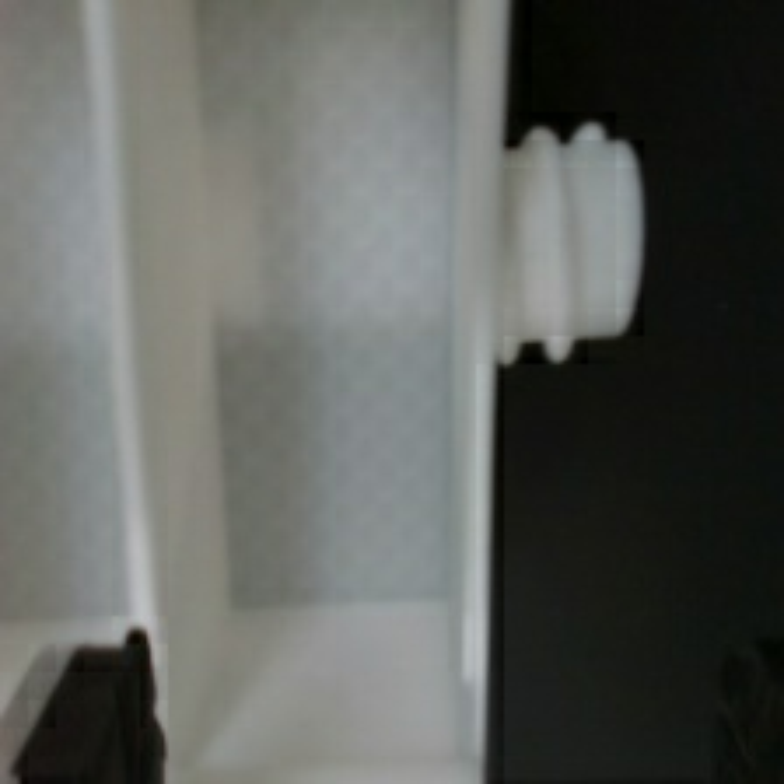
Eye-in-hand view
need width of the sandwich Not in the image
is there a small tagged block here No
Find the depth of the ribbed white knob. About 9.5 cm
